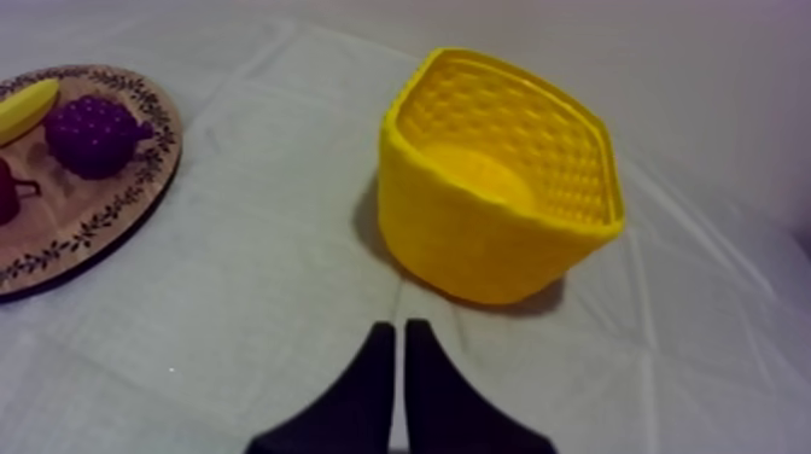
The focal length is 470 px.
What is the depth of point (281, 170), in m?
0.382
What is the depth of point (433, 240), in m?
0.306
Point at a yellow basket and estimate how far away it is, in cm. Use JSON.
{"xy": [534, 179], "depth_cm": 46.2}
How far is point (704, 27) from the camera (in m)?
0.526
